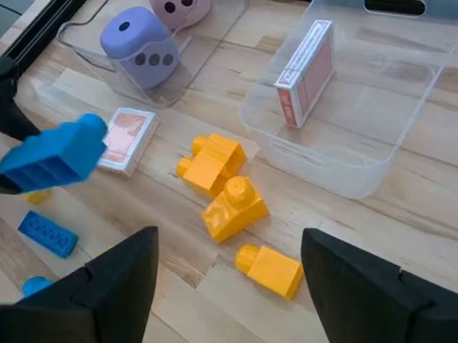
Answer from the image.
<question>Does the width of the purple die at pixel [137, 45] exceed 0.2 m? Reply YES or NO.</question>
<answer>NO</answer>
